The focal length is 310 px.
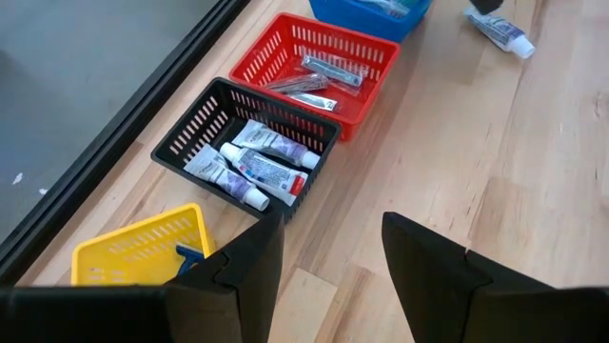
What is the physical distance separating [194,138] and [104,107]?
157.4cm

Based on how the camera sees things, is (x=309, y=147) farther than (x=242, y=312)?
Yes

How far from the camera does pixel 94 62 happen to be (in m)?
1.73

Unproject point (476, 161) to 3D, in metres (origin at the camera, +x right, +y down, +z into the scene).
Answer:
(0.173, -0.013, 0.313)

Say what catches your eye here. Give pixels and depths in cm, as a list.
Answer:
- black basket (243, 143): 33.2 cm

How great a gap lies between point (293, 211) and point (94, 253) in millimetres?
174

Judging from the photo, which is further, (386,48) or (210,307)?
(386,48)

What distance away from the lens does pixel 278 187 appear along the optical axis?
0.31 meters

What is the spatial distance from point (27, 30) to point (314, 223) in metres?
2.56

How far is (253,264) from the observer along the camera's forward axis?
70 mm

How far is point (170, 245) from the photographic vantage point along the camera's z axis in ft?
0.95

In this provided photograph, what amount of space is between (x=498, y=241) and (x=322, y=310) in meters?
0.17

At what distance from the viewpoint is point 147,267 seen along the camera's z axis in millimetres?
294

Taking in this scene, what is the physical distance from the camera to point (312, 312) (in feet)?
0.88

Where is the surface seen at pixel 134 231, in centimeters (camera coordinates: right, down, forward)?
(-14.7, 4.8, 26.1)

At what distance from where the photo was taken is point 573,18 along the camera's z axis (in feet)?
1.25

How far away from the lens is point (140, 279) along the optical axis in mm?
291

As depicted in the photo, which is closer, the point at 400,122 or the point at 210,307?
the point at 210,307
